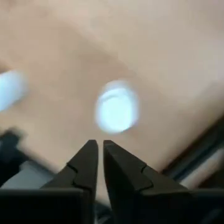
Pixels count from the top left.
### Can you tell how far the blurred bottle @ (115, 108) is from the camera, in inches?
10.4in

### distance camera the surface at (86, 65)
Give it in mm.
245mm

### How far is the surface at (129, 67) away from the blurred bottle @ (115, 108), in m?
0.053m

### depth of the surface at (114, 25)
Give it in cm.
23.1cm

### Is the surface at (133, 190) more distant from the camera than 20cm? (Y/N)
N

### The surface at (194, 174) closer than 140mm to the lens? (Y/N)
N

